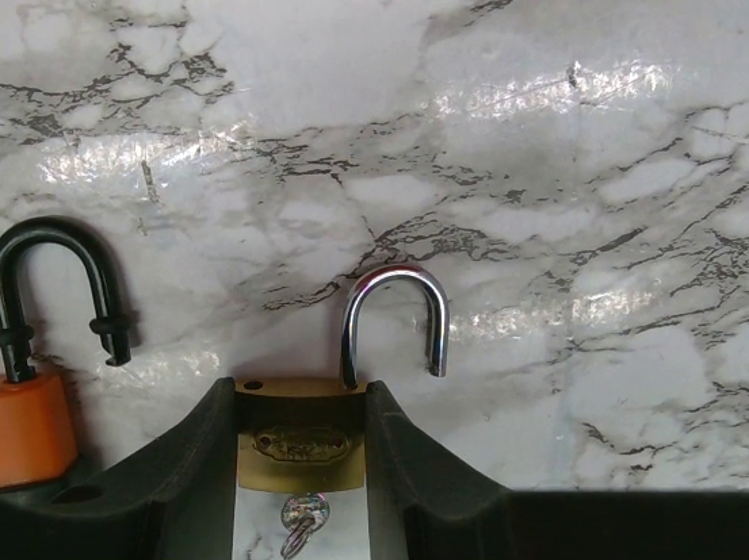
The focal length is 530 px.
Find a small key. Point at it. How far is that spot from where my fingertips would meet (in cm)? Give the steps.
Where the fingertips would meet: pixel (305, 392), depth ≈ 14.9 cm
Small key: pixel (305, 514), depth ≈ 16.3 cm
Forward = object depth - fingertip depth = 16.3 - 14.9 = 1.4 cm
Right of the fingertips ≈ -0.1 cm
Down from the fingertips ≈ 3.9 cm
Straight-line distance = sqrt(forward^2 + right^2 + down^2) = sqrt(1.4^2 + (-0.1)^2 + 3.9^2) = 4.1 cm
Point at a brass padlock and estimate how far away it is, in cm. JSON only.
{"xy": [300, 424], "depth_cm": 14.6}
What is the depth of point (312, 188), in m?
0.137
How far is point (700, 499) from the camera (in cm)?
3.3
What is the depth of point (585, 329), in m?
0.151
